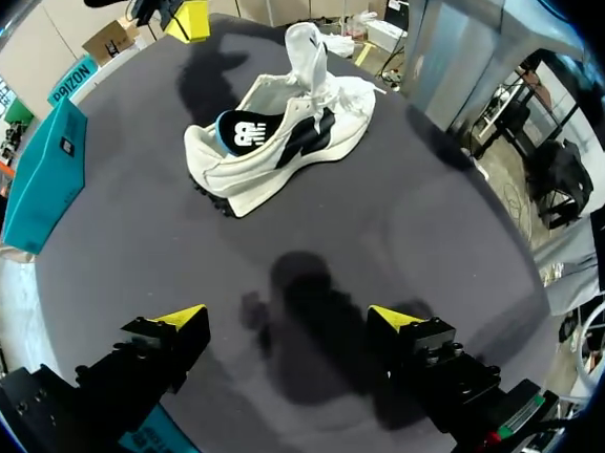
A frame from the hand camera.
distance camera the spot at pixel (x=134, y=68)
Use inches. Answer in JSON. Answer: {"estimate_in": 18.0}
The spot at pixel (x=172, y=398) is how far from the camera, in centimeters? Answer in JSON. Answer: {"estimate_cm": 19.8}
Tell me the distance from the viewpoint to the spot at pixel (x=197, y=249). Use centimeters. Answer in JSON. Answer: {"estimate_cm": 26.4}
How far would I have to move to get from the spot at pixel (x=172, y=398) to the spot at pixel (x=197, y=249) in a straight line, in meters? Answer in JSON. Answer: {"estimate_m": 0.228}
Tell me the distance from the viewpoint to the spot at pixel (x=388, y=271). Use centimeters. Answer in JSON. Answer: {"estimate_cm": 25.2}
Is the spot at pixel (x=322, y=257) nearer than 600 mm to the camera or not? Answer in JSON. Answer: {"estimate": true}
